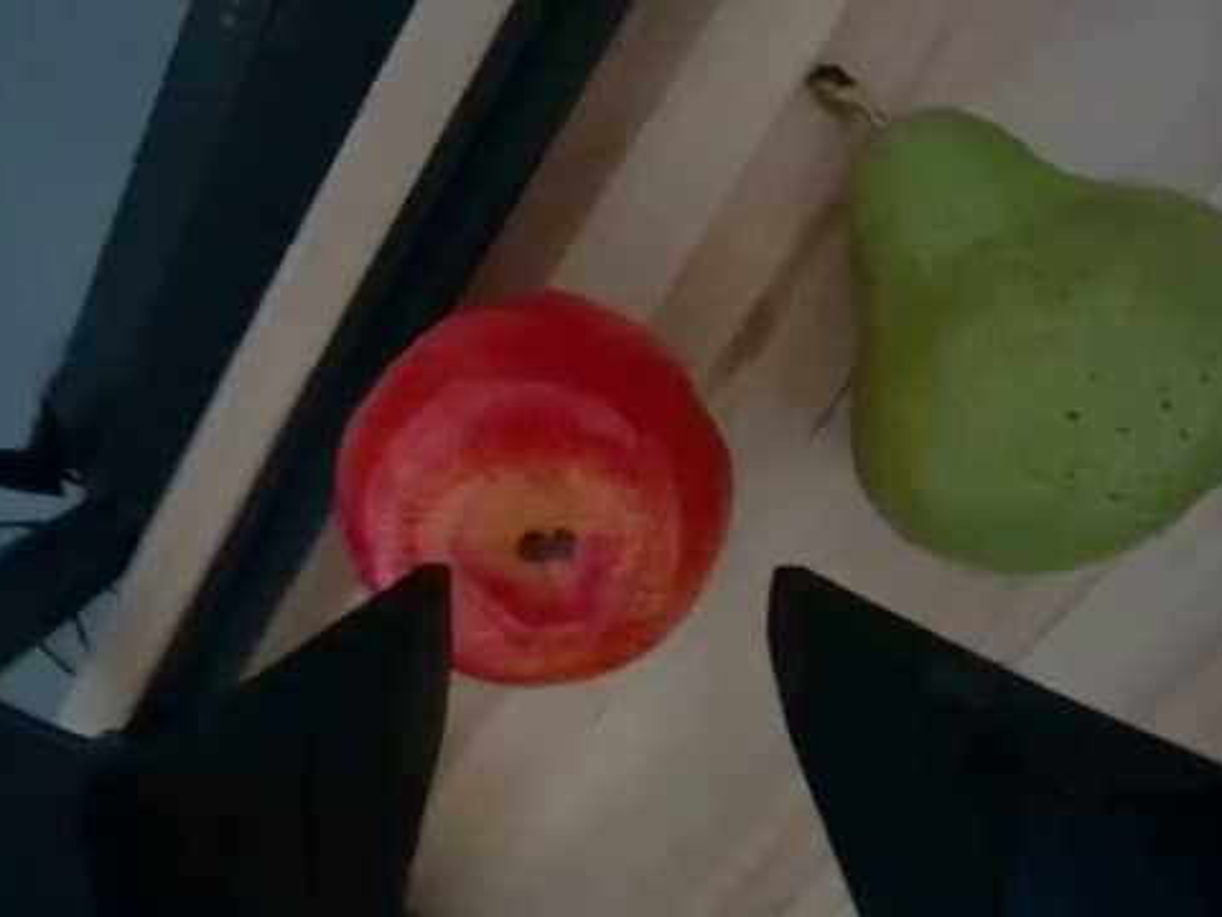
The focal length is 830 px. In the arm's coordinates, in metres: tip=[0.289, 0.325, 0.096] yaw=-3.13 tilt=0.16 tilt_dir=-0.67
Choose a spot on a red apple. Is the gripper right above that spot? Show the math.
Red apple: at (535, 462)
Where the gripper would land: (633, 540)
Error right in the picture ≈ -0.016 m
Error up in the picture ≈ 0.014 m
Picture right, in the arm's axes = (cos(yaw), sin(yaw)) = (cos(-3.13), sin(-3.13)) = (-1.000, -0.012)
Picture up, in the arm's axes = (-sin(yaw), cos(yaw)) = (0.012, -1.000)
Move = error right × picture right + error up × picture up = -0.016 × (-1.000, -0.012) + 0.014 × (0.012, -1.000) = (0.016, -0.014) m
Target = tip + move = (0.289, 0.325) + (0.016, -0.014) = (0.305, 0.311) m
Distance to move = √(0.016² + (-0.014)²) = 0.021 m
Lined up (within 0.02 m)? 0.021 ≥ 0.02, so no
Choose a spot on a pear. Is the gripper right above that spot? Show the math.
Pear: at (1085, 357)
Where the gripper would land: (633, 540)
Error right in the picture ≈ 0.069 m
Error up in the picture ≈ 0.030 m
Picture right, in the arm's axes = (cos(yaw), sin(yaw)) = (cos(-3.13), sin(-3.13)) = (-1.000, -0.012)
Picture up, in the arm's axes = (-sin(yaw), cos(yaw)) = (0.012, -1.000)
Move = error right × picture right + error up × picture up = 0.069 × (-1.000, -0.012) + 0.030 × (0.012, -1.000) = (-0.069, -0.031) m
Target = tip + move = (0.289, 0.325) + (-0.069, -0.031) = (0.220, 0.294) m
Distance to move = √((-0.069)² + (-0.031)²) = 0.076 m
Lined up (within 0.02 m)? 0.076 ≥ 0.02, so no
